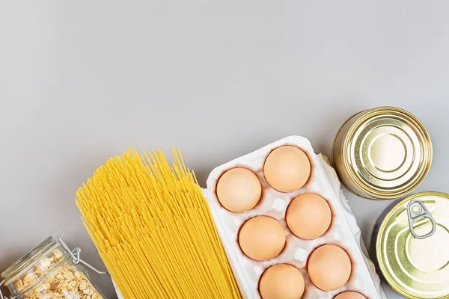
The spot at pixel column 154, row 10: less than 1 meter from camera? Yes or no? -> yes
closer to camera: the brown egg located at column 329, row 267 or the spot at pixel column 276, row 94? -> the brown egg located at column 329, row 267
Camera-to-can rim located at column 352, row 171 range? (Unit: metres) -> about 0.566 meters
